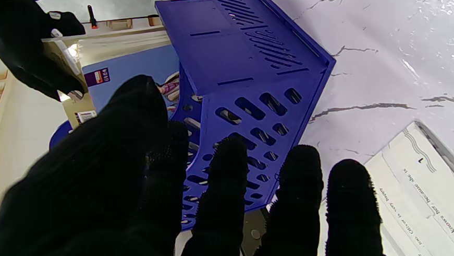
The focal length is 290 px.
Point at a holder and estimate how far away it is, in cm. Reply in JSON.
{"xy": [247, 57], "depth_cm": 25.6}
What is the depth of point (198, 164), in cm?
29.8
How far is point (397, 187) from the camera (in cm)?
21.2
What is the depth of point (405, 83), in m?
0.192
